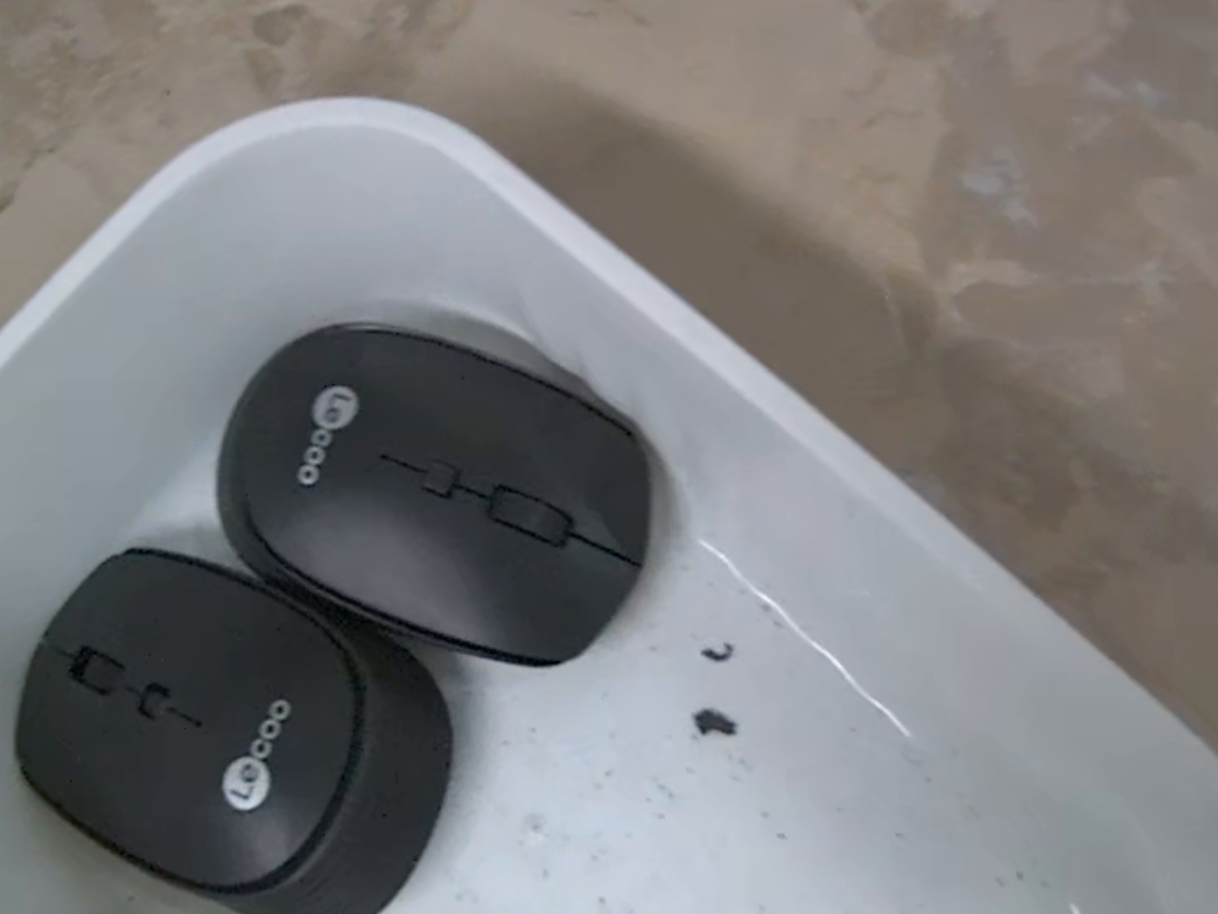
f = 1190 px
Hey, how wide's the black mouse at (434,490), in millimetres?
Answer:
Approximately 58 millimetres
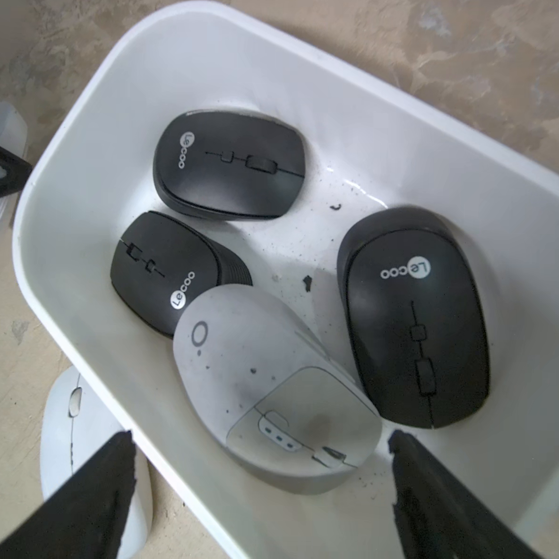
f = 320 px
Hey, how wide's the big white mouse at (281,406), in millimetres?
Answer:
Approximately 60 millimetres
